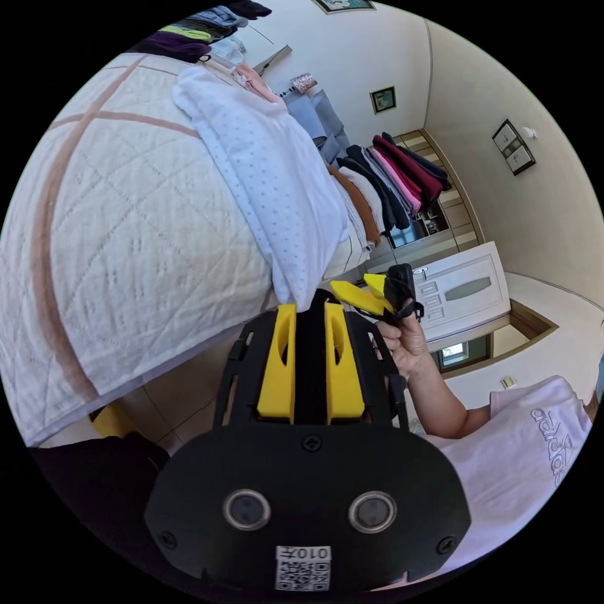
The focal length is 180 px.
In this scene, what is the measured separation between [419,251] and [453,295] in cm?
162.7

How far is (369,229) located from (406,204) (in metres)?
0.168

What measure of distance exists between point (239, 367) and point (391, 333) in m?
0.222

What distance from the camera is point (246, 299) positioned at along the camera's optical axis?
15.2 centimetres

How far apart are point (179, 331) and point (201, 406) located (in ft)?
1.977

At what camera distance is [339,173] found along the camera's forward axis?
550mm

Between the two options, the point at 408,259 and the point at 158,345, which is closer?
the point at 158,345

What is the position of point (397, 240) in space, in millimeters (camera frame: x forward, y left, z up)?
(3039, -1816, 1323)

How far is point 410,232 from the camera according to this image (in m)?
2.895

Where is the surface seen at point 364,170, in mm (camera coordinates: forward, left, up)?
(504, -218, 501)

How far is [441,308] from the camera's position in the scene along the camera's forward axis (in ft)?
5.576

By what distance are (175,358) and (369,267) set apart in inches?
144.32

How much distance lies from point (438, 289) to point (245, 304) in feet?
7.303

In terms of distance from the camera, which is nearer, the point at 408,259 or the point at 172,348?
the point at 172,348

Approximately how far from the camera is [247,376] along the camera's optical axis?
0.242ft

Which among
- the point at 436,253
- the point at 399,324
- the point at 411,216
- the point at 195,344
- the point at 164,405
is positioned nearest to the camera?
the point at 195,344

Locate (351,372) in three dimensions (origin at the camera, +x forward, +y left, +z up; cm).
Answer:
(7.6, -2.1, -2.9)

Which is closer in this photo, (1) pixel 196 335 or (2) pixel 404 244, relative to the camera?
(1) pixel 196 335

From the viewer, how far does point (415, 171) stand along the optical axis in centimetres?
42.2

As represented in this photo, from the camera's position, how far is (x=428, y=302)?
5.775 feet

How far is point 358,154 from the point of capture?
483 millimetres

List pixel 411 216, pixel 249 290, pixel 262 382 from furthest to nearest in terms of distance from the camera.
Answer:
pixel 411 216 → pixel 249 290 → pixel 262 382

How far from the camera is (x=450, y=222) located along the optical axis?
2.434 meters
